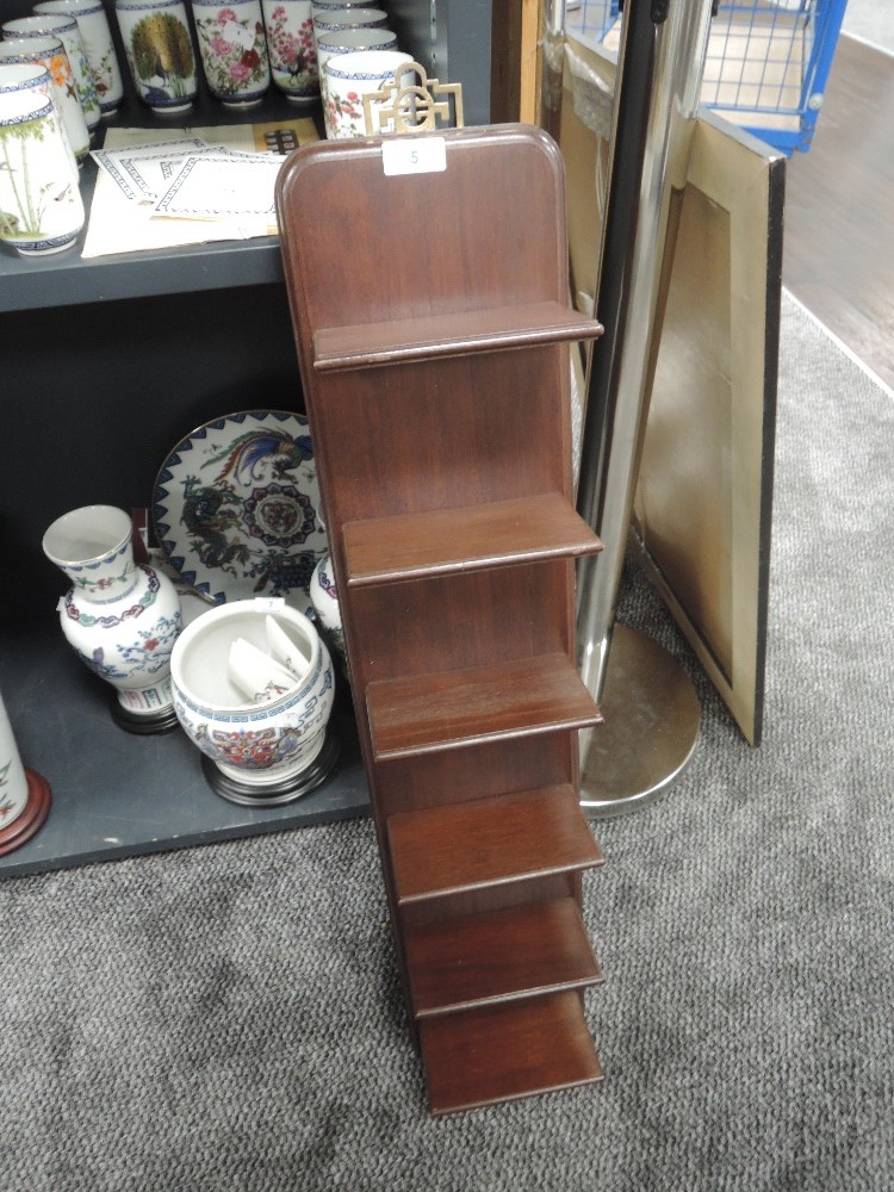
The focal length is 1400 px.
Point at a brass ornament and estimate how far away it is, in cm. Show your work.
Location: (415, 103)
Opposite edges: (364, 106), (461, 100)
Size in the image = √((461 - 364)² + (106 - 100)²) = 97 px
Actual size ≈ 7.9 cm
Depth = focal length · actual size / size in the image = 1400 · 7.9 / 97 = 114.0 cm
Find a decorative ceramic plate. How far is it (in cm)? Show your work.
Location: (243, 508)
Opposite edges: (236, 415), (248, 598)
Size in the image = √((248 - 236)² + (598 - 415)²) = 183 px
Actual size ≈ 22.0 cm
Depth = focal length · actual size / size in the image = 1400 · 22.0 / 183 = 168.3 cm
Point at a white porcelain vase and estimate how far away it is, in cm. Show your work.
Location: (117, 613)
Opposite edges: (81, 508), (160, 730)
Size in the image = √((160 - 81)² + (730 - 508)²) = 236 px
Actual size ≈ 25.6 cm
Depth = focal length · actual size / size in the image = 1400 · 25.6 / 236 = 151.9 cm
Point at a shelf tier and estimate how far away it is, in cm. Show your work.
Location: (449, 335)
Opposite edges: (314, 349), (595, 321)
Size in the image = √((595 - 314)² + (349 - 321)²) = 282 px
Actual size ≈ 21.6 cm
Depth = focal length · actual size / size in the image = 1400 · 21.6 / 282 = 107.2 cm
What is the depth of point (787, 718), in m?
1.710
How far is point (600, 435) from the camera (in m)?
1.408
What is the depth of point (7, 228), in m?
1.150
